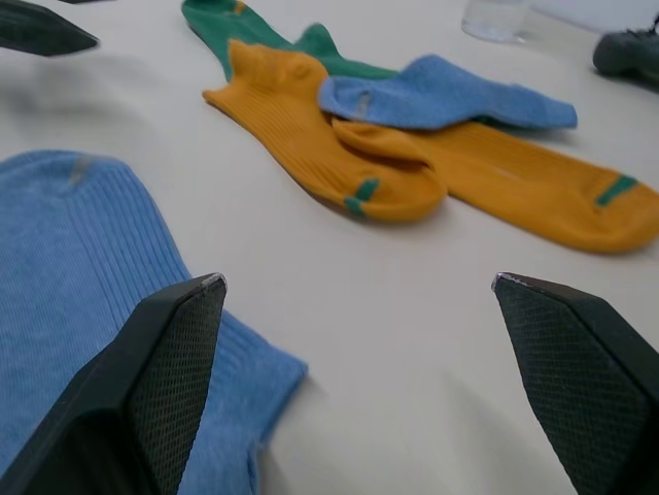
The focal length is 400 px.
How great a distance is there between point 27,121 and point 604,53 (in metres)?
0.511

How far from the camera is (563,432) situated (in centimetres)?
7.5

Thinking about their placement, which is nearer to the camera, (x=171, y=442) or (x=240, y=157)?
(x=171, y=442)

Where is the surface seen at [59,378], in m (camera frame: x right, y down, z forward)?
(-0.093, 0.046, 0.137)

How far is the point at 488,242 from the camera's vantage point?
0.707 feet

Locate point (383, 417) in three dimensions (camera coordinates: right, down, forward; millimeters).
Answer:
(20, 62, 145)

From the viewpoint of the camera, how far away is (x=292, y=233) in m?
0.205

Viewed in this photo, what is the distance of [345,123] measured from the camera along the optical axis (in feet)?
0.882

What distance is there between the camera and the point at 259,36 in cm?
37.5

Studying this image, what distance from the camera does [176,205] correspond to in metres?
0.211

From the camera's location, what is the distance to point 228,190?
0.736ft

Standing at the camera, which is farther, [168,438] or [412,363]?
[412,363]

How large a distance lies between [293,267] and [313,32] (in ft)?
0.864

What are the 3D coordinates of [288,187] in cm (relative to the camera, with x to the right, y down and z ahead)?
(-2.3, -3.4, 23.2)

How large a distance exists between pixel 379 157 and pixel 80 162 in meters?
0.172

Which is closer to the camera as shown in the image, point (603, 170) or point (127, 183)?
point (127, 183)

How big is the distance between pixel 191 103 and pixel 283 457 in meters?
0.249

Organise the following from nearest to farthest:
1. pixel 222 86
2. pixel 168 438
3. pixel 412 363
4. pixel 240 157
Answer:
pixel 168 438, pixel 412 363, pixel 240 157, pixel 222 86

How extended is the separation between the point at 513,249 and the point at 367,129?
0.117 m

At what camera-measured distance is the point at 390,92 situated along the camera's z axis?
0.295 metres

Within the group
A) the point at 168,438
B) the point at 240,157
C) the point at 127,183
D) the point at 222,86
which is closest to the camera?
the point at 168,438

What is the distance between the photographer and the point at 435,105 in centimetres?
28.8

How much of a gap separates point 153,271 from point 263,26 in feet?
1.056
